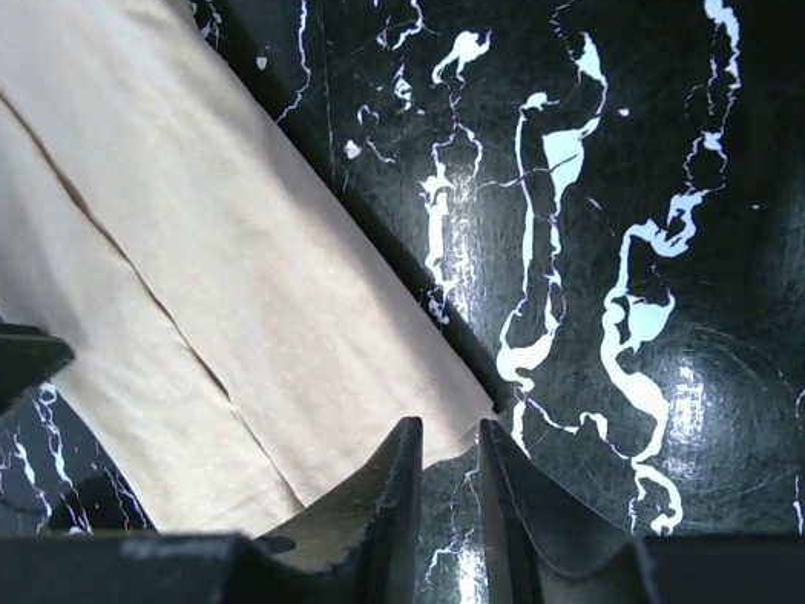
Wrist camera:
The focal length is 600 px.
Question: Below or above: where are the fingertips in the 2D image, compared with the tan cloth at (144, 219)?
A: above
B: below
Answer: B: below

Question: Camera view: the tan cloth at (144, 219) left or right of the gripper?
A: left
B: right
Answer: A: left

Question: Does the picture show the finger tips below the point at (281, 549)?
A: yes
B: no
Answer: B: no

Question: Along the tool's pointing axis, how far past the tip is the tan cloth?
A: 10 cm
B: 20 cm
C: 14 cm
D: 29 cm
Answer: C: 14 cm

